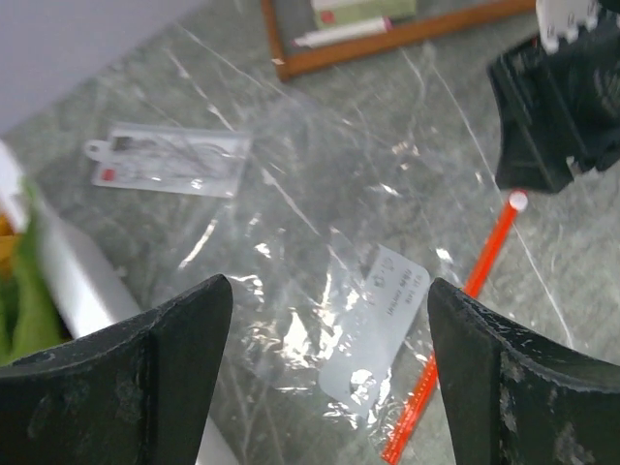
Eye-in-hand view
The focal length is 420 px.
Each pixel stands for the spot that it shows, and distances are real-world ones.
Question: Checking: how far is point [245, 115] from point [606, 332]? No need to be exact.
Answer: about 413 millimetres

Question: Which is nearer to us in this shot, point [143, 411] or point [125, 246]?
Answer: point [143, 411]

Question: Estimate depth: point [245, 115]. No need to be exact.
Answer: about 481 millimetres

